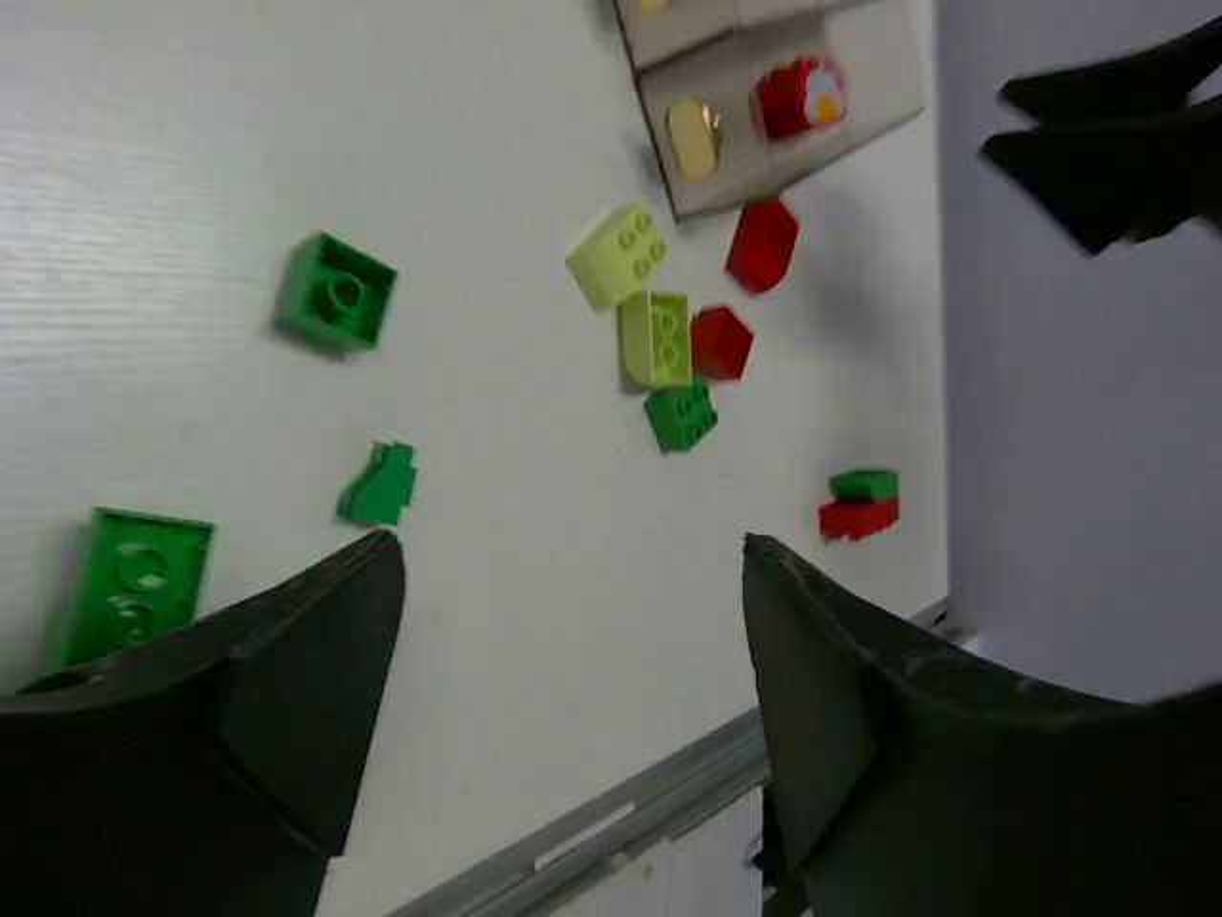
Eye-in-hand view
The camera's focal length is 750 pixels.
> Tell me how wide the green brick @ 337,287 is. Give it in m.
0.039 metres
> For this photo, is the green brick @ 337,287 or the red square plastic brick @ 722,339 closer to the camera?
the green brick
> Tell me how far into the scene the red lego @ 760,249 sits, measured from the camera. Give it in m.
0.489 metres
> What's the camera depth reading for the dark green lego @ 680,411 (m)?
0.427 metres
